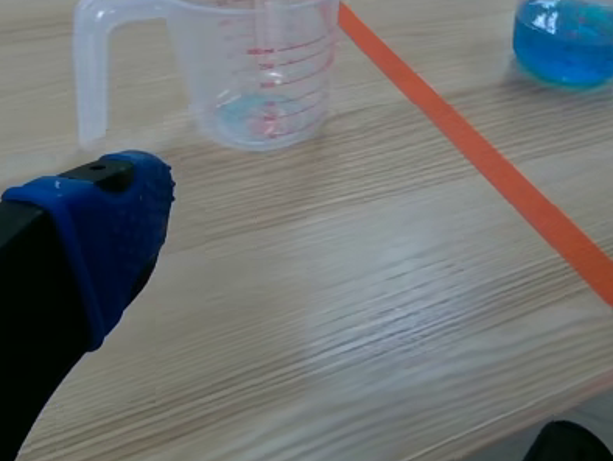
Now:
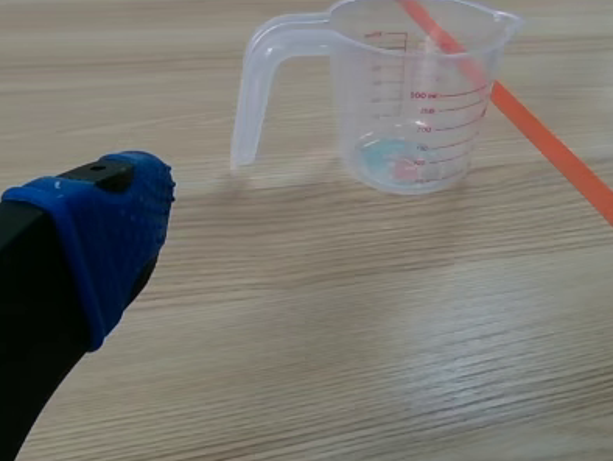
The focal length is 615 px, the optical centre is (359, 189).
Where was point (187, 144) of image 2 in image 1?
[35, 121]
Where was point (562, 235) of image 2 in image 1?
[419, 174]
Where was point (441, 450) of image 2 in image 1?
[297, 399]
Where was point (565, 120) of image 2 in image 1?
[427, 57]
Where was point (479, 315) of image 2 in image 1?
[337, 263]
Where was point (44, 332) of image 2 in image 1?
on the gripper
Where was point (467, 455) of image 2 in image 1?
[323, 399]
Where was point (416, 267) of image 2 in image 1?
[275, 222]
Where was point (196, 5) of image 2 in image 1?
out of view
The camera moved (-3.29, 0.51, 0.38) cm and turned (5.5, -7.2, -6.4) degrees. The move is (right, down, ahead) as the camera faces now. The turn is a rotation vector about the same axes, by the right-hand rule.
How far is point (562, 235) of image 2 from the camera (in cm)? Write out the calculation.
Match in image 1: (419, 174)
Lens distortion: small
Corrected for the turn = (419, 174) rotated by (-5.5, 7.2, 6.4) degrees = (497, 245)
Disparity in x = 497 − 562 = -65 px
Pixels from centre = 497 − 359 = 138 px
Depth = (focal length × move right − pixels from centre × move ahead) ÷ disparity = (615 × (-3.29) − 138 × 0.38) ÷ (-65) = (-2023.35 − 52.44) ÷ (-65) = -2075.79 ÷ (-65) = 31.9 cm
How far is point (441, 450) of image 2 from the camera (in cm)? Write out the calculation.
Match in image 1: (297, 399)
Lens distortion: small
Corrected for the turn = (297, 399) rotated by (-5.5, 7.2, 6.4) degrees = (346, 461)
Disparity in x = 346 − 441 = -95 px
Pixels from centre = 346 − 359 = -13 px
Depth = (focal length × move right − pixels from centre × move ahead) ÷ disparity = (615 × (-3.29) − (-13) × 0.38) ÷ (-95) = (-2023.35 − (-4.94)) ÷ (-95) = -2018.41 ÷ (-95) = 21.2 cm
